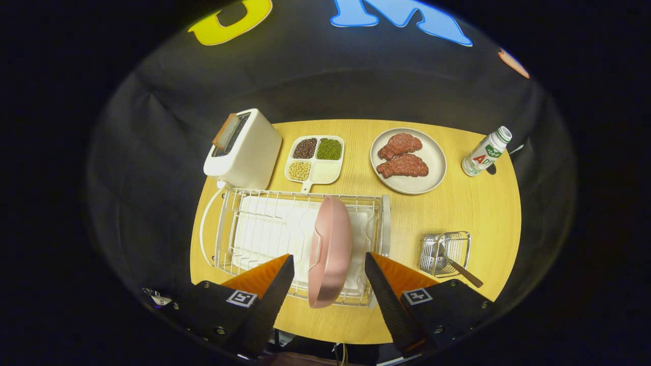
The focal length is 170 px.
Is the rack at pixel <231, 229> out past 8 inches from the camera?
Yep.
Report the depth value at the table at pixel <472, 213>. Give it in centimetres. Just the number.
31.3
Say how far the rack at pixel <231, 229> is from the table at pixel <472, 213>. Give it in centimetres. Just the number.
64.9
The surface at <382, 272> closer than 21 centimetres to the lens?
Yep.
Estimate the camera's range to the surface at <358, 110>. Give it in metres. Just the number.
0.465
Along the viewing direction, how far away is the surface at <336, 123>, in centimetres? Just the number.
50.3
